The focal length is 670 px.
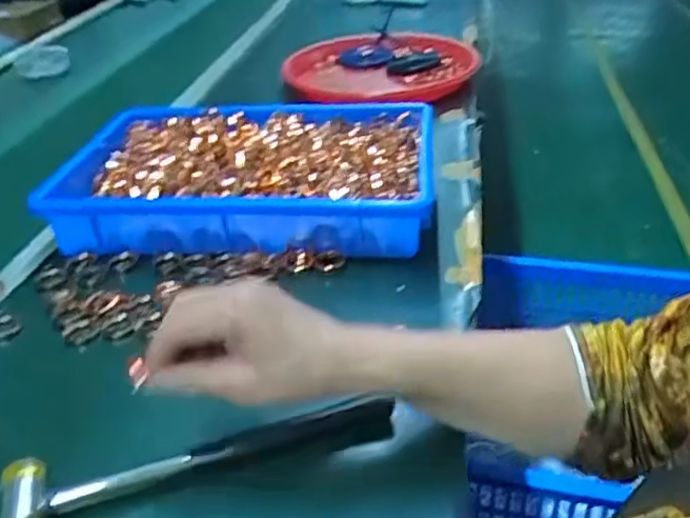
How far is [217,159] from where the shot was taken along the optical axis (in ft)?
2.206

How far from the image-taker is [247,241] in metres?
0.588

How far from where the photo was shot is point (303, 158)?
68.8 centimetres

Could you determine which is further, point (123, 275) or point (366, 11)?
point (366, 11)

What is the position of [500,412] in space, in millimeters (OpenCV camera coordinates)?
(97, 96, 416)

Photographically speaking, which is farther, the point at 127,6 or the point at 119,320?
the point at 127,6

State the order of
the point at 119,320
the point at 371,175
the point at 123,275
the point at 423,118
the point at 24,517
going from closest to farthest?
the point at 24,517
the point at 119,320
the point at 123,275
the point at 371,175
the point at 423,118

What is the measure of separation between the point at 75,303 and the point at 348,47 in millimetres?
719

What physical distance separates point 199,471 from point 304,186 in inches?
13.07

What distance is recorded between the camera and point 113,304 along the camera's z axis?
1.783 feet

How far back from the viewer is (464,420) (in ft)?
1.363

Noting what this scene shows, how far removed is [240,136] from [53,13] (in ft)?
2.164

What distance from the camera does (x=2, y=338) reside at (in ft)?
1.704

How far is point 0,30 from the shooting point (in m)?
1.178

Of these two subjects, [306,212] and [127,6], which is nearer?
[306,212]

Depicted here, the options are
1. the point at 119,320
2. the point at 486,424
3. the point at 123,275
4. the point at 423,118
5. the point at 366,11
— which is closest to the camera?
the point at 486,424

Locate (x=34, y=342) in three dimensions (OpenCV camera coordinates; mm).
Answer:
(-242, 65, 518)

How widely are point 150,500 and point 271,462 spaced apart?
75 mm

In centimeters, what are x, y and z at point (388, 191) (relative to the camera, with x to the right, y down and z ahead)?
(4.3, -6.6, 65.1)

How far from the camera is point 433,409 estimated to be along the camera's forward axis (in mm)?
412

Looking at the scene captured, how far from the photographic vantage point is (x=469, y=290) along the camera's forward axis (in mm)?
552

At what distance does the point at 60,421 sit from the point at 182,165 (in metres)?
0.280

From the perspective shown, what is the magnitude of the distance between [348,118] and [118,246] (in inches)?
11.37
